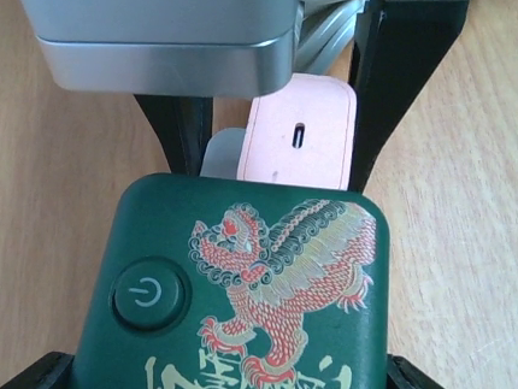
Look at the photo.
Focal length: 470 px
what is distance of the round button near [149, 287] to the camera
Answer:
about 8.6 cm
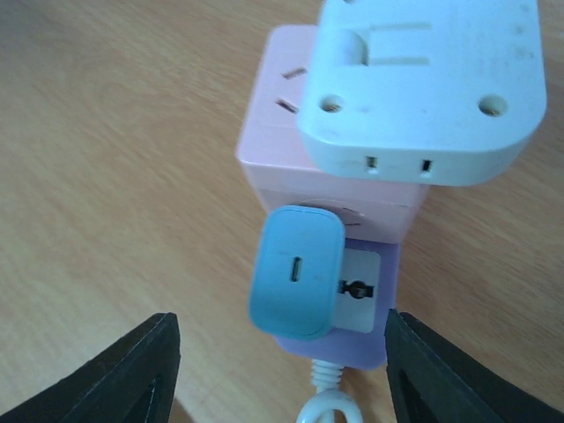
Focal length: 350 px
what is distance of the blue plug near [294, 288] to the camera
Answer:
about 10.9 cm
